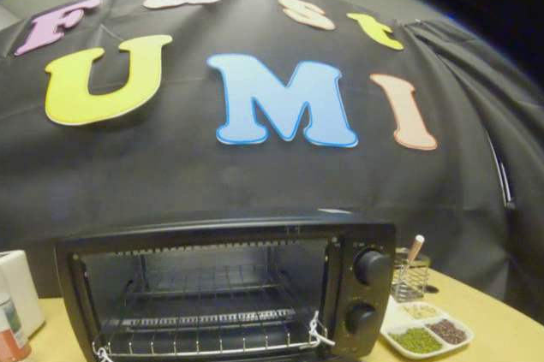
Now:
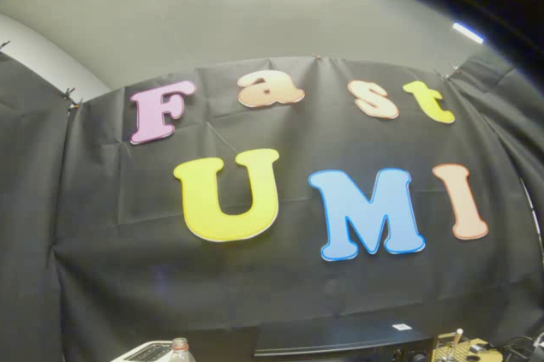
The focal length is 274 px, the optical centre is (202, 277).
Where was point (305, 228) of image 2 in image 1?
[197, 109]
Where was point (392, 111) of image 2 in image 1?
[328, 24]
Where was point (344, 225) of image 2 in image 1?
[250, 106]
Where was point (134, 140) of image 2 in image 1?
[18, 52]
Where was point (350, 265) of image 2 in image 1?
[257, 152]
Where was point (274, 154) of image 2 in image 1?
[167, 38]
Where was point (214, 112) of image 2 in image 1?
[112, 16]
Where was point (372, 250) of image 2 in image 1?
[287, 136]
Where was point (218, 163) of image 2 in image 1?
[98, 51]
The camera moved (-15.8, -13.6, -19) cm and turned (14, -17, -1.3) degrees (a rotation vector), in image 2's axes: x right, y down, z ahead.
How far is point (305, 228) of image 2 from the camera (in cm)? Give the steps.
Match in image 1: (197, 109)
Lens distortion: too large to triangulate
Estimated depth ≈ 79.8 cm
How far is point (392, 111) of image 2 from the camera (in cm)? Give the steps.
Match in image 1: (328, 24)
Lens distortion: too large to triangulate
Estimated depth ≈ 69.9 cm
